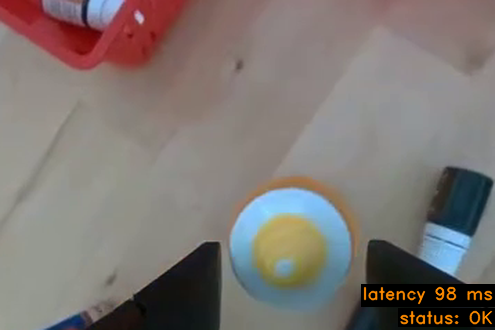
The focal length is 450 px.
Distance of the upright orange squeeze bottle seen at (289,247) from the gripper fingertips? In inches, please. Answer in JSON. {"result_in": 0.7}
